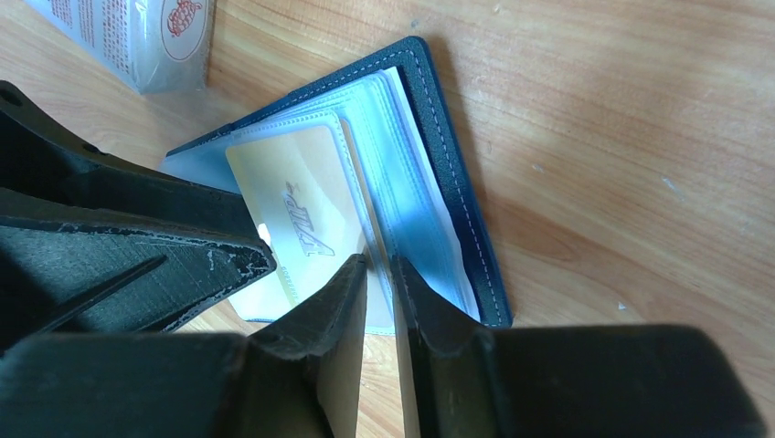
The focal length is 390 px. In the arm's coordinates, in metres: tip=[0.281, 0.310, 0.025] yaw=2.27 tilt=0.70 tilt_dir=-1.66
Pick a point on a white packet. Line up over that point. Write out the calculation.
White packet: pixel (146, 36)
Where the gripper would land: (369, 262)
Error right in the picture ≈ -0.080 m
Error up in the picture ≈ 0.082 m
Picture right, in the arm's axes = (cos(yaw), sin(yaw)) = (cos(2.27), sin(2.27)) = (-0.644, 0.765)
Picture up, in the arm's axes = (-sin(yaw), cos(yaw)) = (-0.765, -0.644)
Move = error right · picture right + error up · picture up = -0.080 · (-0.644, 0.765) + 0.082 · (-0.765, -0.644) = (-0.011, -0.114) m
New position = tip + move = (0.281, 0.310) + (-0.011, -0.114) = (0.270, 0.196) m
Distance to move = √((-0.011)² + (-0.114)²) = 0.115 m
Lined up already (within 0.02 m)? 0.115 ≥ 0.02, so no
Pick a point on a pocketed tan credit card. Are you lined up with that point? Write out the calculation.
Pocketed tan credit card: pixel (286, 166)
Where the gripper would land: (369, 262)
Error right in the picture ≈ -0.034 m
Error up in the picture ≈ 0.035 m
Picture right, in the arm's axes = (cos(yaw), sin(yaw)) = (cos(2.27), sin(2.27)) = (-0.644, 0.765)
Picture up, in the arm's axes = (-sin(yaw), cos(yaw)) = (-0.765, -0.644)
Move = error right · picture right + error up · picture up = -0.034 · (-0.644, 0.765) + 0.035 · (-0.765, -0.644) = (-0.005, -0.049) m
New position = tip + move = (0.281, 0.310) + (-0.005, -0.049) = (0.276, 0.261) m
Distance to move = √((-0.005)² + (-0.049)²) = 0.049 m
Lined up (within 0.02 m)? 0.049 ≥ 0.02, so no
